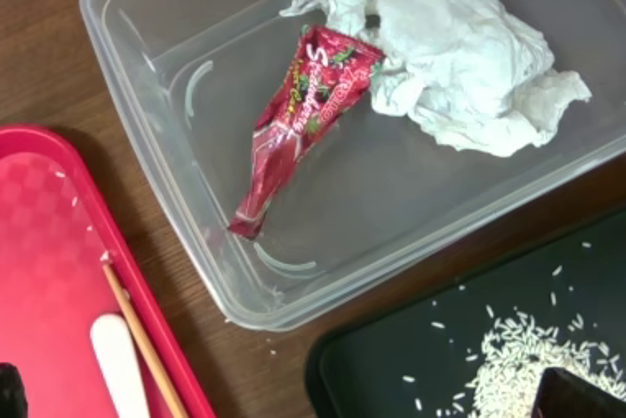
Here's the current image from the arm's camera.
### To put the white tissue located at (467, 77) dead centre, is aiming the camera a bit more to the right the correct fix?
yes

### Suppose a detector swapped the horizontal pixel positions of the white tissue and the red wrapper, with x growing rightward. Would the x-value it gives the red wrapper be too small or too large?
too large

